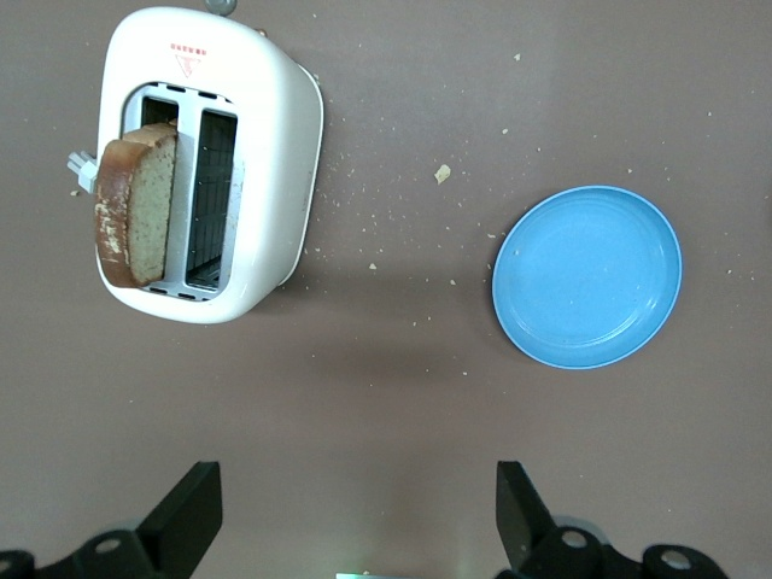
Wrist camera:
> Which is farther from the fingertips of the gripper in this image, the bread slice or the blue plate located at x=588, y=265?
The blue plate.
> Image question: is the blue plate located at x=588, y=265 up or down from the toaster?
Down.
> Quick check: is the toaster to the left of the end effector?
Yes.
